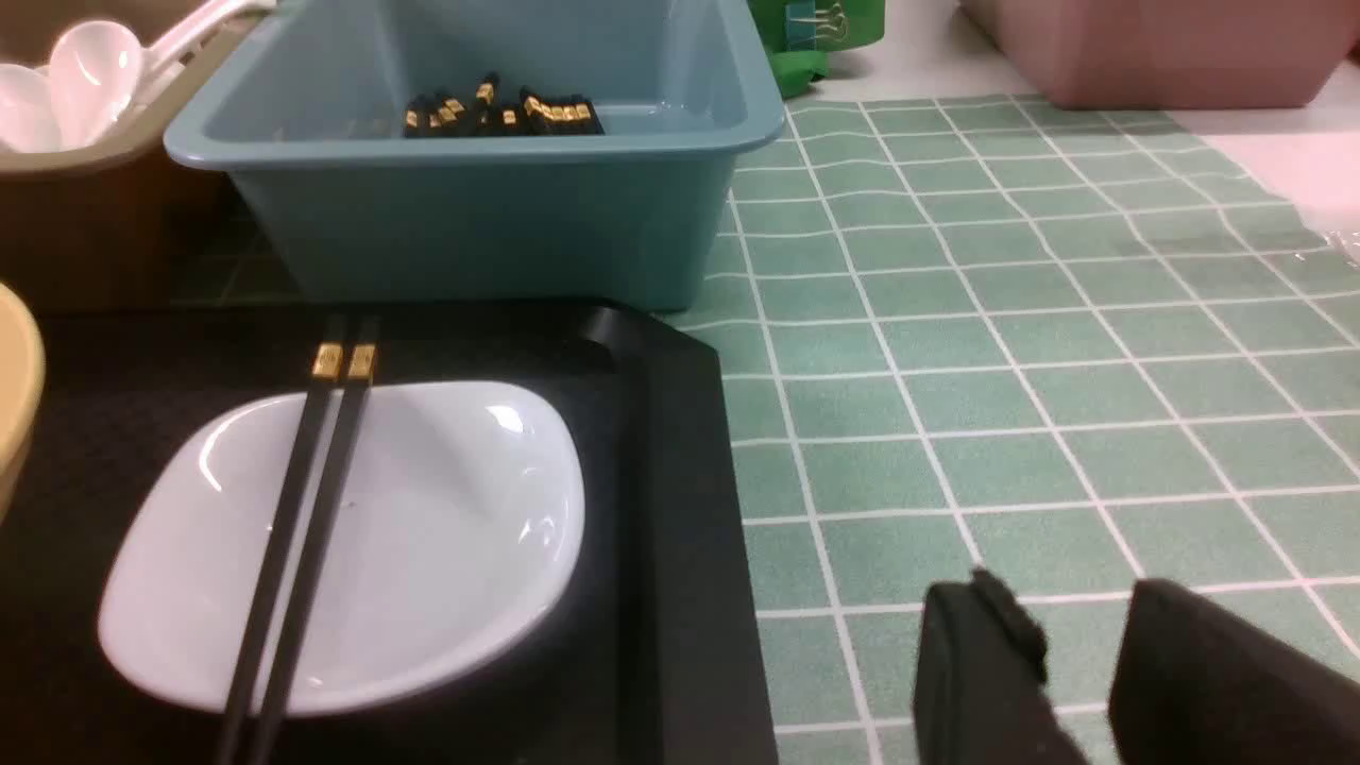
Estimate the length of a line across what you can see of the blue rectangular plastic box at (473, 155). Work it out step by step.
Physical span ≈ 20.0 cm
Edge pixels: (171, 155), (736, 155)
Span in the image = 736 − 171 = 565 px
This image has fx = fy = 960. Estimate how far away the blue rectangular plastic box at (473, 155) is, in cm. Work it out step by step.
Depth = focal length × physical span ÷ span in the image = 960 × 20.0 ÷ 565 = 34.0 cm
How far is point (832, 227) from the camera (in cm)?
48.6
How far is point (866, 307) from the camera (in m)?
0.43
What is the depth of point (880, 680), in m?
0.28
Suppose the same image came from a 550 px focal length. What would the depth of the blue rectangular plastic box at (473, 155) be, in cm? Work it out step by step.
Depth = focal length × physical span ÷ span in the image = 550 × 20.0 ÷ 565 = 19.5 cm
